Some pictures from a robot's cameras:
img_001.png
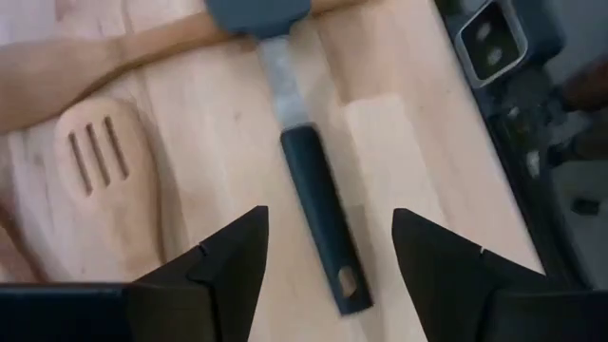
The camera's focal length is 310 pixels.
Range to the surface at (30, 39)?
Approximately 21.7 centimeters
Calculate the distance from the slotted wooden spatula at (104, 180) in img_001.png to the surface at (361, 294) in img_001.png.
Approximately 17.4 centimeters
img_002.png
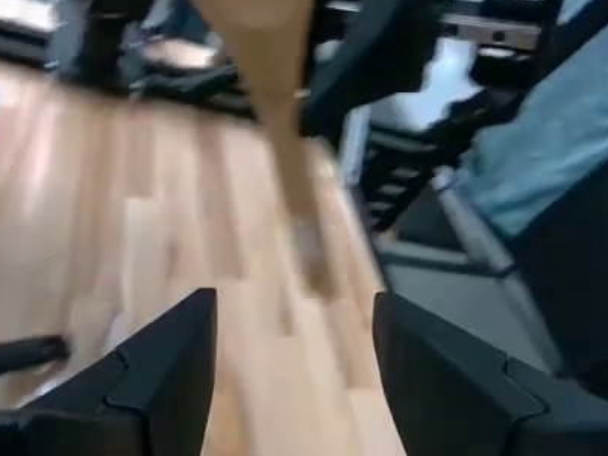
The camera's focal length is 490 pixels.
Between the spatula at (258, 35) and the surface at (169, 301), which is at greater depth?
The surface at (169, 301)
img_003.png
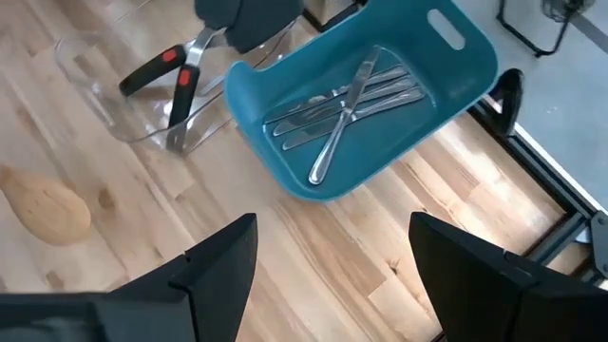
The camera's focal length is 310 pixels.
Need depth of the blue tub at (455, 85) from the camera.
Approximately 39.8 centimeters
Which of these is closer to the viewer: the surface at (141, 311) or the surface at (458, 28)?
The surface at (141, 311)
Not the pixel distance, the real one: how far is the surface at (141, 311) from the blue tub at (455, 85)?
Approximately 43.4 centimeters
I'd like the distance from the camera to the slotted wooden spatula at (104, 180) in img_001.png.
Approximately 19.5 centimeters
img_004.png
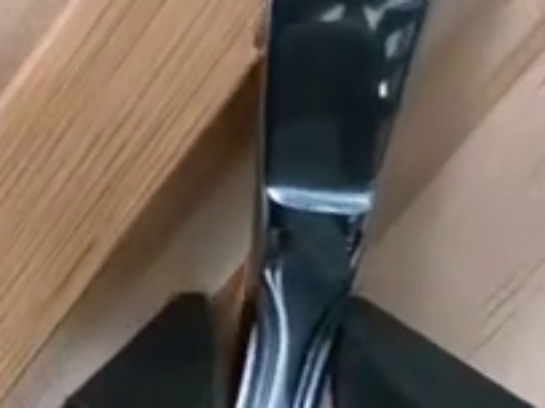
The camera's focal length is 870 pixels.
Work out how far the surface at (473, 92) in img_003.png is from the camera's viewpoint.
Approximately 35.3 centimeters
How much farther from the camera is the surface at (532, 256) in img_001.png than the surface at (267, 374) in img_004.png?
12.4 centimeters
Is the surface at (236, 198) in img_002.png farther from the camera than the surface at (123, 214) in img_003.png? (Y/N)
Y
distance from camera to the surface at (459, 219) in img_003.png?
Approximately 40.7 centimeters
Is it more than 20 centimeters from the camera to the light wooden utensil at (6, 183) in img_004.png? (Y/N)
N
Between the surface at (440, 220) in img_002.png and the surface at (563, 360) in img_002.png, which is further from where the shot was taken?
The surface at (440, 220) in img_002.png
